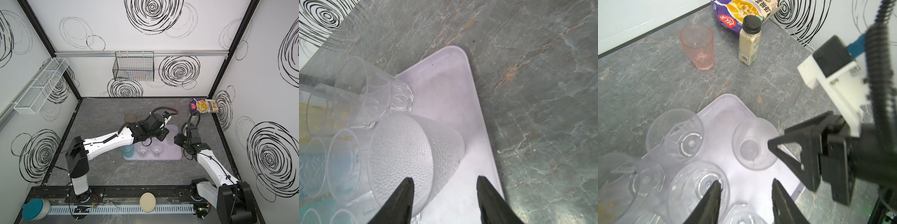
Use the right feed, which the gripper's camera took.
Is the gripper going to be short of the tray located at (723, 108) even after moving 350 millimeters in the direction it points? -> No
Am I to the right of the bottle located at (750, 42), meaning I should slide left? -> No
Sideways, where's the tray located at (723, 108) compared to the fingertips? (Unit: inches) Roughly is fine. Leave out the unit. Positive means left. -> +2
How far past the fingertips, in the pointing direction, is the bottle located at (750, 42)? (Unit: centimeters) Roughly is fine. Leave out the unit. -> 28
